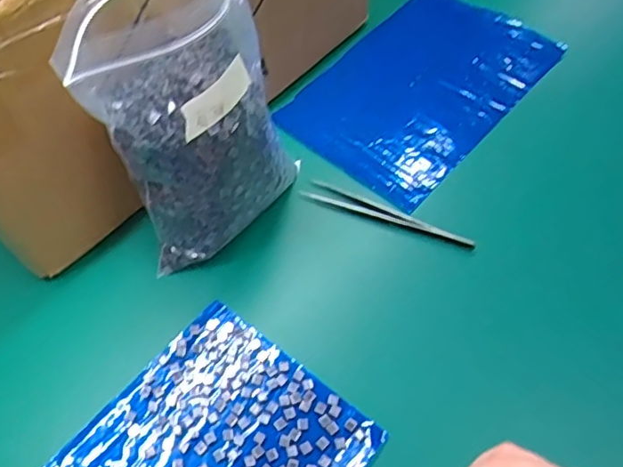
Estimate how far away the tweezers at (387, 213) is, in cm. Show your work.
Edge pixels: (302, 192), (474, 249)
True size across the line of sight ≈ 13.6 cm
Apparent size = √((474 − 302)² + (249 − 192)²) = 181 px
Focal length ≈ 570 px
Distance from the camera = focal length × true size / apparent size = 570 × 13.6 / 181 = 42.8 cm
